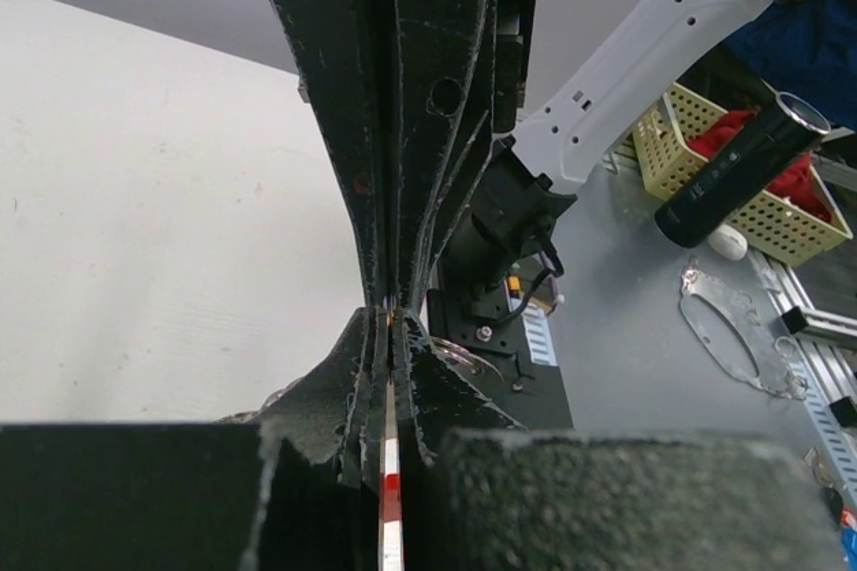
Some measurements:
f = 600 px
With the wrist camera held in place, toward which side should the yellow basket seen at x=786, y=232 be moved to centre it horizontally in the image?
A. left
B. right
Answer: A.
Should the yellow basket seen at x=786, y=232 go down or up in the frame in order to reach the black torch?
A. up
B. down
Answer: A.
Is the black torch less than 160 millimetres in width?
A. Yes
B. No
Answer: A.
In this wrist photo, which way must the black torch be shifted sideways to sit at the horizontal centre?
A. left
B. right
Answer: A.
